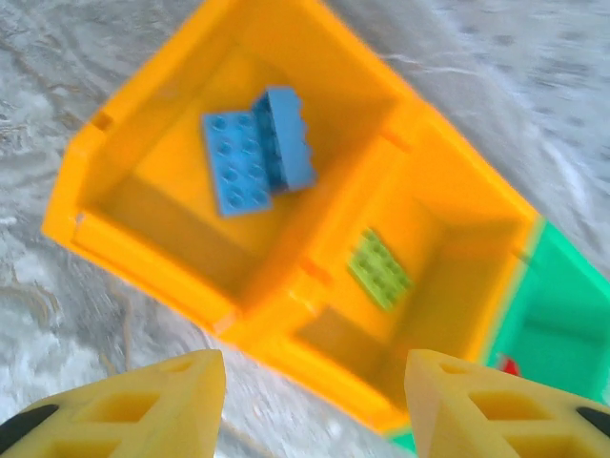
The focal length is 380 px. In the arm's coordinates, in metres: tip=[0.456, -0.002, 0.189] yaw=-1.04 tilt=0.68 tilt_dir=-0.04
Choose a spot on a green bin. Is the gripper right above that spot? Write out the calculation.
Green bin: at (562, 287)
Going straight down, the gripper lands at: (226, 318)
Error right in the picture ~ 0.259 m
Error up in the picture ~ 0.013 m
Picture right, in the arm's axes = (cos(yaw), sin(yaw)) = (cos(-1.04), sin(-1.04)) = (0.506, -0.862)
Picture up, in the arm's axes = (-sin(yaw), cos(yaw)) = (0.862, 0.506)
Move = error right * picture right + error up * picture up = 0.259 * (0.506, -0.862) + 0.013 * (0.862, 0.506) = (0.142, -0.217) m
Target = tip + move = (0.456, -0.002) + (0.142, -0.217) = (0.598, -0.219) m
Length of the move = sqrt(0.142**2 + (-0.217)**2) = 0.259 m
Lined up (within 0.02 m)? 0.259 >= 0.02, so no
